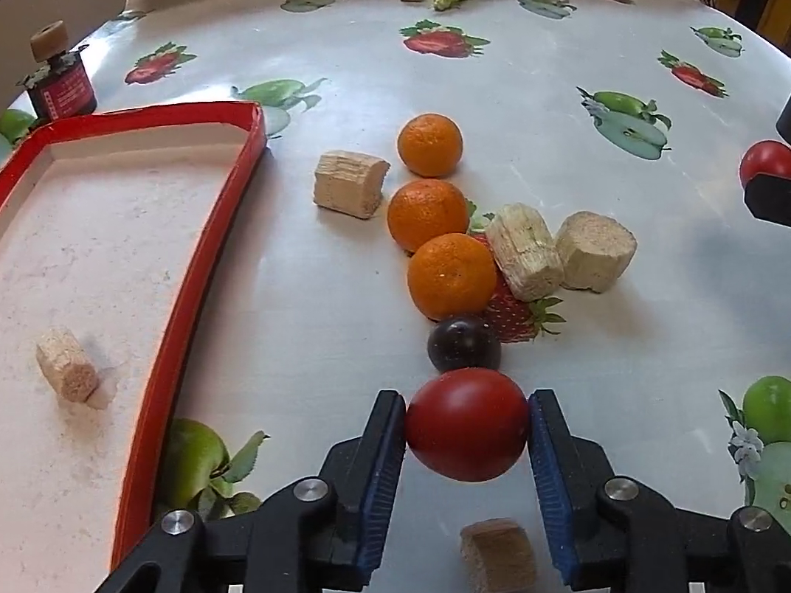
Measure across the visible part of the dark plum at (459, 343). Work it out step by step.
Real size ≈ 2.7 cm
Edges: (426, 346), (499, 341)
Apparent size = √((499 − 426)² + (346 − 341)²) = 73 px
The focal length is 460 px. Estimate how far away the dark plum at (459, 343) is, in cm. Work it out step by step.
Depth = focal length × real size / apparent size = 460 × 2.7 / 73 = 17.0 cm
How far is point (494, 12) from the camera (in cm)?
42.1
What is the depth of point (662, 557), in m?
0.056
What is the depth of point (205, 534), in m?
0.064
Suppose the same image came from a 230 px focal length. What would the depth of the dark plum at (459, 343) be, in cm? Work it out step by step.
Depth = focal length × real size / apparent size = 230 × 2.7 / 73 = 8.5 cm
